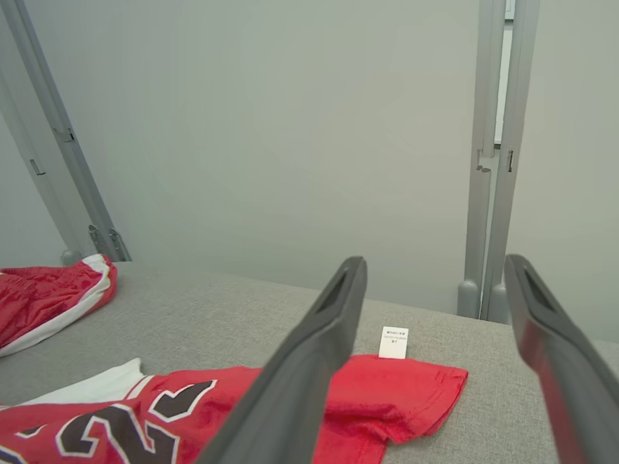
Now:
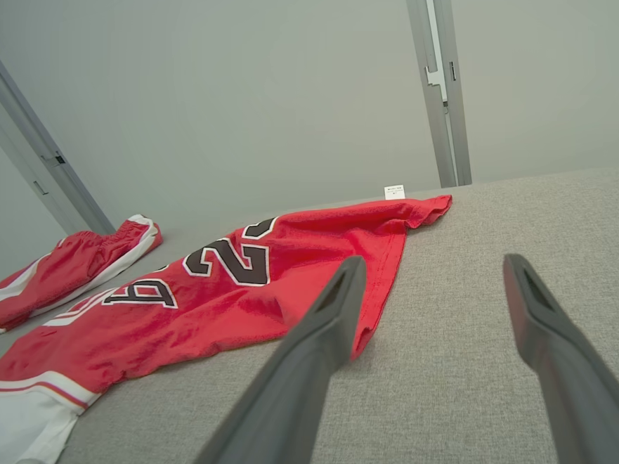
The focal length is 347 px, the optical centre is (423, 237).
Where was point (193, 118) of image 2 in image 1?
[211, 135]
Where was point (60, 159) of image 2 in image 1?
[70, 134]
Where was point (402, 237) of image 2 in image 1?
[379, 453]
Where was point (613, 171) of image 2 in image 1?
out of view
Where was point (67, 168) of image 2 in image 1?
[76, 147]
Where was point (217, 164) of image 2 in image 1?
[225, 188]
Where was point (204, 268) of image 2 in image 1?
[86, 447]
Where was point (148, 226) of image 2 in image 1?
[101, 276]
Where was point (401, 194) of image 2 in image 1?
[402, 347]
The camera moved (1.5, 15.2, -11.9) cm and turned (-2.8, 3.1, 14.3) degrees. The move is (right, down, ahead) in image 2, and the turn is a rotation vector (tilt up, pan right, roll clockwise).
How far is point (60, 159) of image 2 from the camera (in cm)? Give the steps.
Same point in image 1: (70, 134)
Lens distortion: too large to triangulate
Depth by eye ≈ 88.0 cm
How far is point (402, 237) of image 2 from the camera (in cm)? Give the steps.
Same point in image 1: (379, 453)
Lens distortion: small
With the camera's turn undone = (379, 453) rotated by (2.8, -3.1, -14.3) degrees = (413, 437)
Shift in y = 437 - 237 = 200 px
Pixels from centre = 437 - 237 = 200 px
Depth = (focal length × move down - pixels from centre × move ahead) / shift = (347 × 15.2 - 200 × (-11.9)) / 200 = (5274.4 - (-2380)) / 200 = 7654.4 / 200 = 38.3 cm
